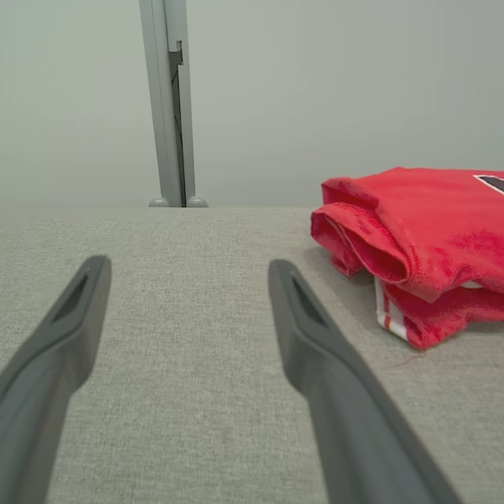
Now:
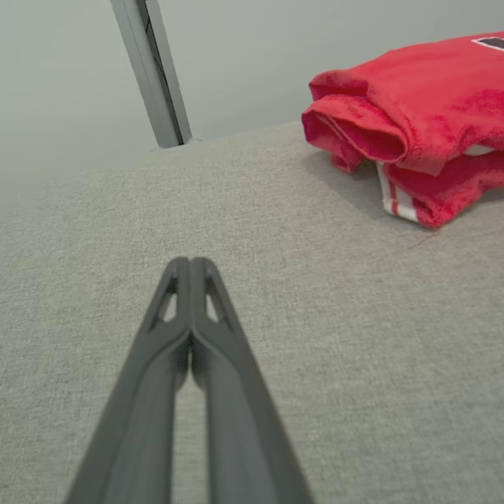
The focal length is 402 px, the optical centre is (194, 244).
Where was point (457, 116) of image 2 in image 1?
[456, 252]
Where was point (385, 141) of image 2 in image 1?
[388, 262]
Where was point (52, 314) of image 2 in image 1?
hidden
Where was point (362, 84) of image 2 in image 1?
[373, 200]
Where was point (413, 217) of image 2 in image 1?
[403, 335]
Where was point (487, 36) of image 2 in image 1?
[487, 174]
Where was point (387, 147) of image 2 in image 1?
[390, 268]
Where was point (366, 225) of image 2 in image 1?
[358, 333]
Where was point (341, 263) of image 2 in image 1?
hidden
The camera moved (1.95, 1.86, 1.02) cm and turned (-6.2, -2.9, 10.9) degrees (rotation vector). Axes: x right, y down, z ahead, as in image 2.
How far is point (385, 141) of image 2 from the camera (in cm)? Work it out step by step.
Match in image 1: (388, 262)
Lens distortion: small
Without the rotation = (388, 262) rotated by (6.2, 2.9, -10.9) degrees = (411, 178)
Shift in y = 178 − 141 = 37 px
Pixels from centre = 178 − 244 = -66 px
Depth = (focal length × move down − pixels from centre × move ahead) ÷ shift = (402 × 1.86 − (-66) × 1.02) ÷ 37 = (747.72 − (-67.32)) ÷ 37 = 815.04 ÷ 37 = 22.0 cm
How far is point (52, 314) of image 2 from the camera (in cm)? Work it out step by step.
Match in image 1: hidden, so can't triangulate
Estimated depth ≈ 24.0 cm
